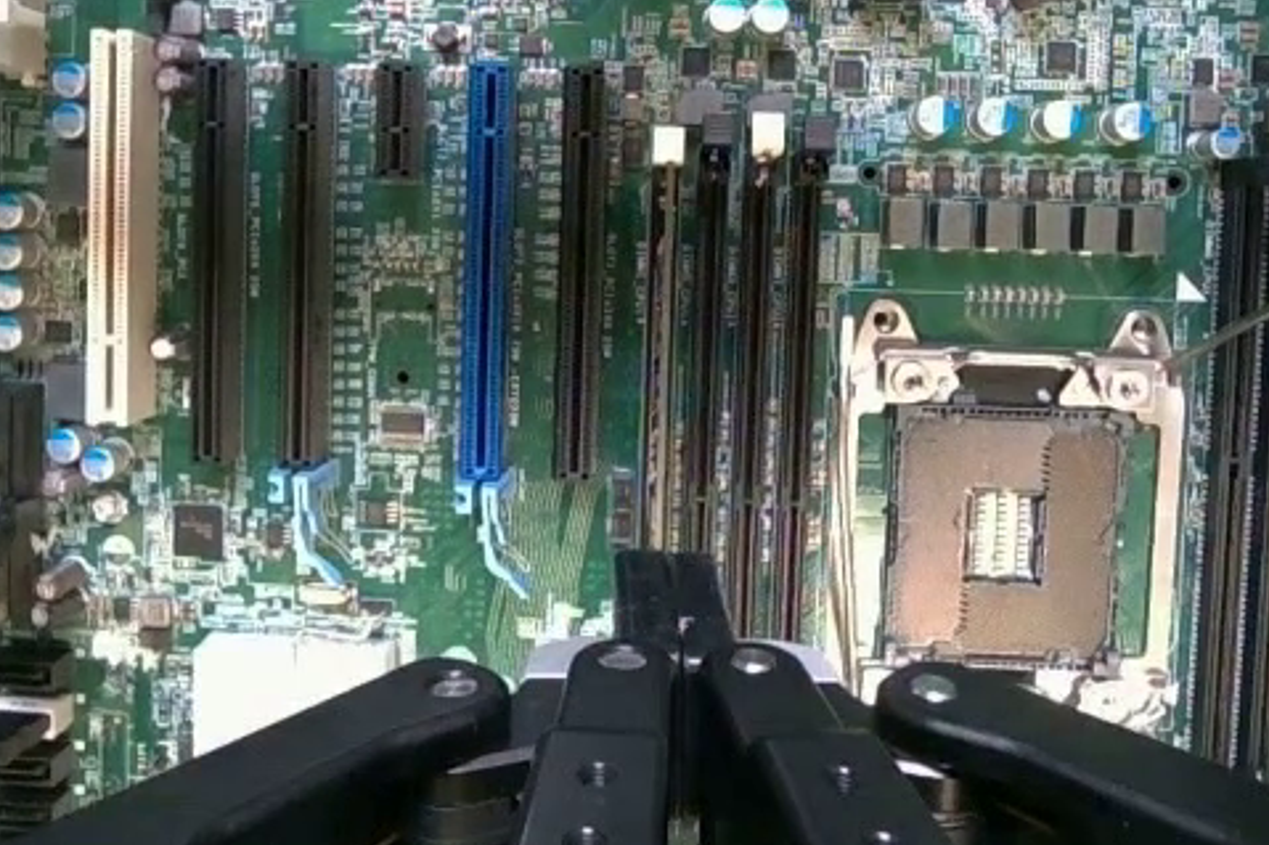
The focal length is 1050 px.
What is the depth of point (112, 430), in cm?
23.9
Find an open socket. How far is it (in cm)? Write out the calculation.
Location: (1018, 525)
Opposite edges: (1002, 662), (1016, 349)
Apparent size = sqrt((1016 - 1002)**2 + (662 - 349)**2) = 313 px
Physical size ~ 7.0 cm
Depth = focal length * physical size / apparent size = 1050 * 7.0 / 313 = 23.5 cm
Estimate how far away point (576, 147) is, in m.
0.22
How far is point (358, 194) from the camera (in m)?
0.24
